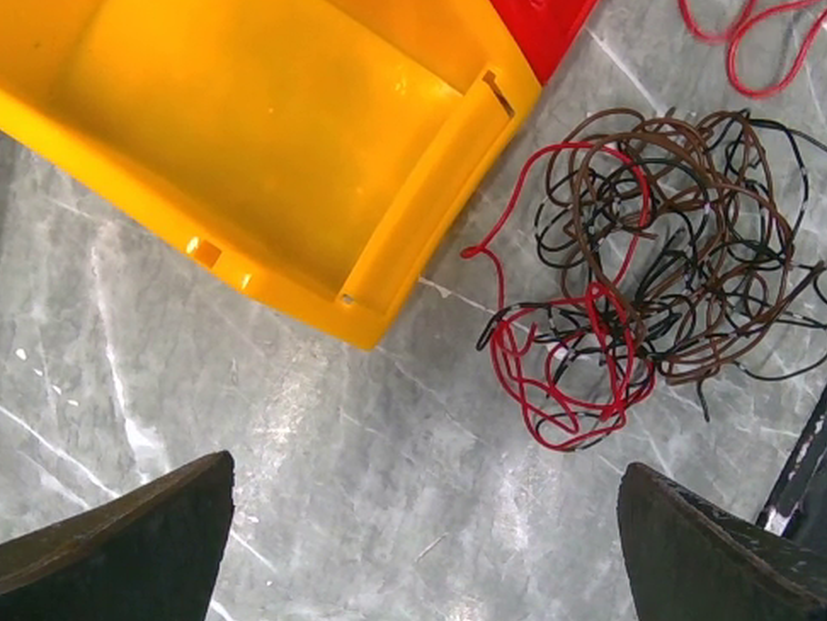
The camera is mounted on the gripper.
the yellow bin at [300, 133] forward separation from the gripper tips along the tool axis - 175 mm
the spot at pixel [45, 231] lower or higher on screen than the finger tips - Higher
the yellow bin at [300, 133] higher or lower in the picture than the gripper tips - Higher
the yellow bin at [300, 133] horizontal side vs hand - Left
